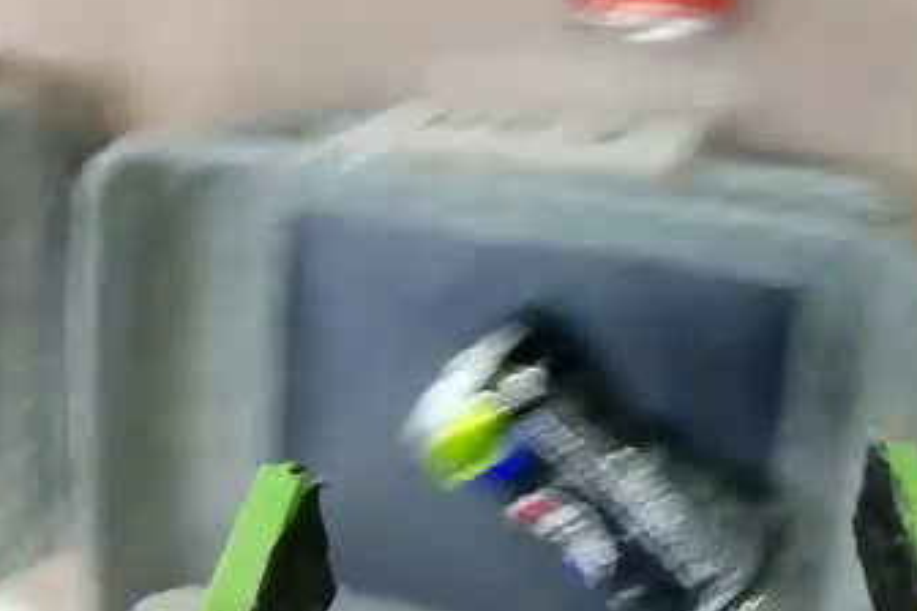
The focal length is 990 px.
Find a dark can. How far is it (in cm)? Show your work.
Location: (517, 421)
Edge pixels: (446, 367), (763, 591)
Span in pixels = √((763 − 446)² + (591 − 367)²) = 388 px
Physical span ≈ 13.1 cm
Distance = focal length × physical span ÷ span in pixels = 990 × 13.1 ÷ 388 = 33.4 cm
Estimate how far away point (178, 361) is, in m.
0.38
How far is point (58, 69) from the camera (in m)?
0.42
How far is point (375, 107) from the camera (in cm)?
37.9
